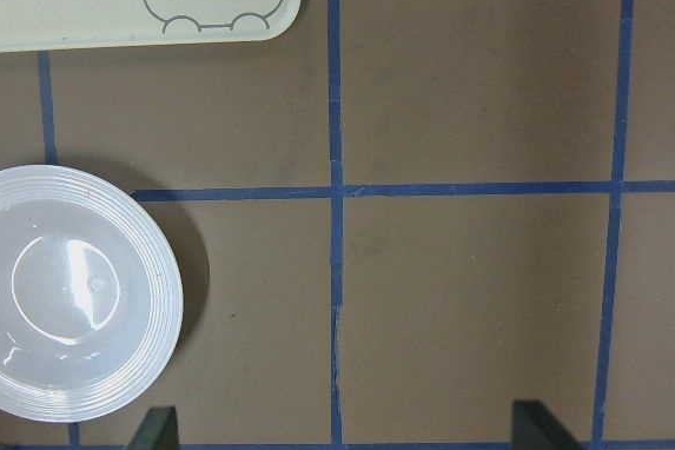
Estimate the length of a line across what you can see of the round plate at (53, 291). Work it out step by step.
True span ≈ 22.2 cm
Edge pixels: (51, 166), (51, 421)
Apparent span = 421 - 166 = 255 px
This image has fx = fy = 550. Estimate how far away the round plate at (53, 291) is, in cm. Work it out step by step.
Distance = focal length × true span / apparent span = 550 × 22.2 / 255 = 47.9 cm
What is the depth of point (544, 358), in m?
0.49
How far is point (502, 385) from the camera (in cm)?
49.7
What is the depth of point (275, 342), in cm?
49.6
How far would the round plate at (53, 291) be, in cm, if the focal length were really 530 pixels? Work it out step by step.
Distance = focal length × true span / apparent span = 530 × 22.2 / 255 = 46.1 cm
